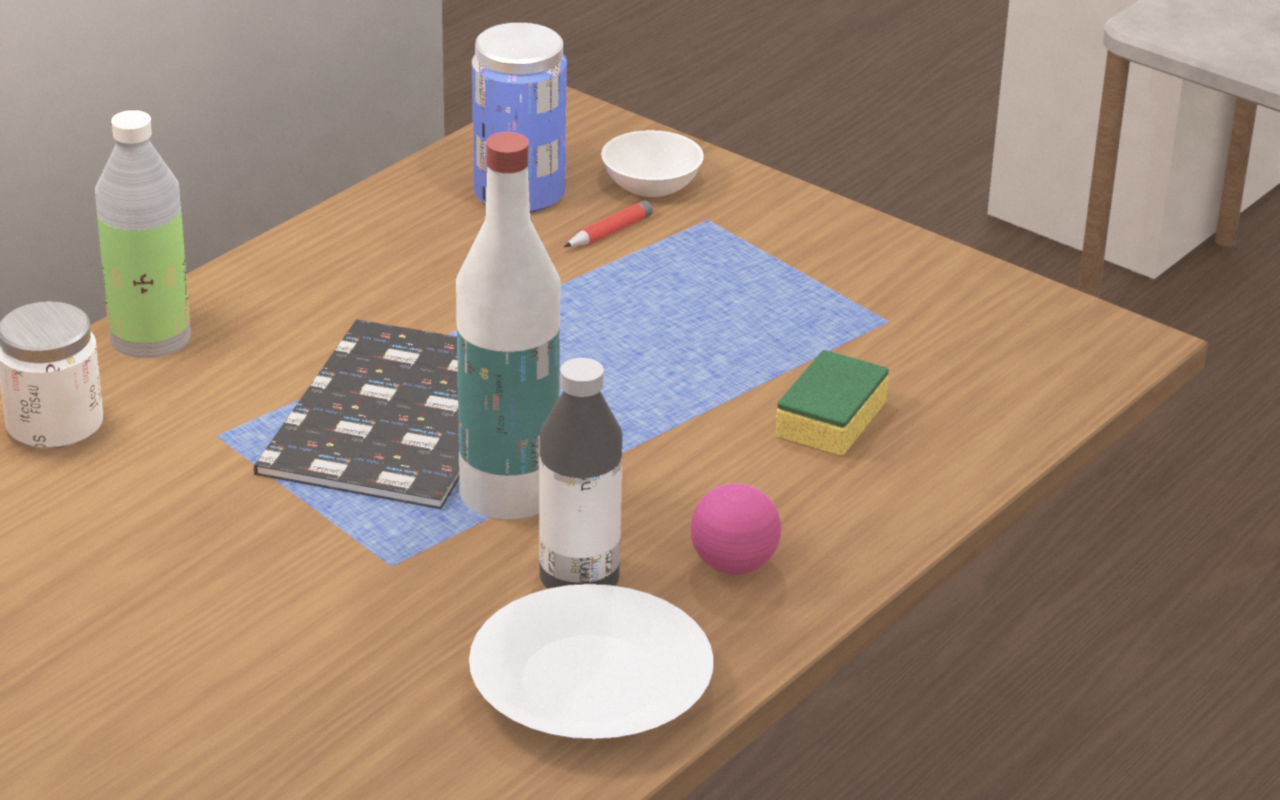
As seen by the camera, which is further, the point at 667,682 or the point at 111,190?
the point at 111,190

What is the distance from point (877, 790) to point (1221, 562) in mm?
581

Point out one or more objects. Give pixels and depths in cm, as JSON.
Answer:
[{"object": "jar", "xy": [522, 104], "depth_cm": 243.9}, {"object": "bottle", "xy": [142, 245], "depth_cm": 223.8}]

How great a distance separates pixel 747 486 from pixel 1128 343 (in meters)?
0.455

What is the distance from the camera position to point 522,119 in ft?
8.028

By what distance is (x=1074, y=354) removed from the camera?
7.647 ft

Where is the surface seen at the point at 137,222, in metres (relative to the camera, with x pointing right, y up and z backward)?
(-0.397, 0.140, -2.226)

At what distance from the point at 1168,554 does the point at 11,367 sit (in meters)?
1.546

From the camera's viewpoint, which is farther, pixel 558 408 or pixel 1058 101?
pixel 1058 101

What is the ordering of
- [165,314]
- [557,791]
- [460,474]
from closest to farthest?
[557,791]
[460,474]
[165,314]

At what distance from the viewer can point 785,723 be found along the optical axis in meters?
2.963

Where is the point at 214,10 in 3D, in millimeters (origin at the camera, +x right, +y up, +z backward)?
(-384, 352, -2541)

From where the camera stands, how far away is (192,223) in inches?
103.25

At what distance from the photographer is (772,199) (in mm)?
2537

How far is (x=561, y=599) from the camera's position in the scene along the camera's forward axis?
2012 mm

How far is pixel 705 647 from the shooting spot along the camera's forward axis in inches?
77.34

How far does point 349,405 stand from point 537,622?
318 mm

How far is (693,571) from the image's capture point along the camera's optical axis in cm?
207.2
